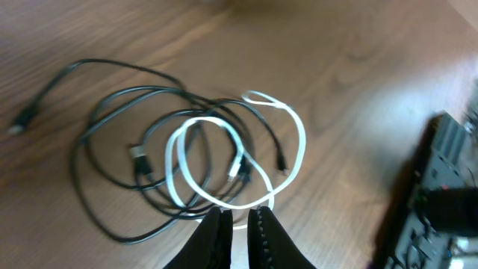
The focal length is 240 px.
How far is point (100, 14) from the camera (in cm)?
30.7
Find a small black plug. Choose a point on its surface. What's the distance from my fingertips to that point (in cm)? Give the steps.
Where the fingertips would meet: at (238, 220), depth ≈ 9.5 cm
Small black plug: at (28, 112), depth ≈ 25.0 cm
Forward = object depth - fingertip depth = 25.0 - 9.5 = 15.5 cm
Right of the fingertips ≈ -22.0 cm
Down from the fingertips ≈ -5.7 cm
Total distance = sqrt(forward^2 + right^2 + down^2) = sqrt(15.5^2 + (-22.0)^2 + (-5.7)^2) = 27.5 cm
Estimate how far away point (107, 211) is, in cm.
24.9
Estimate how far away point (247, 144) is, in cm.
32.1
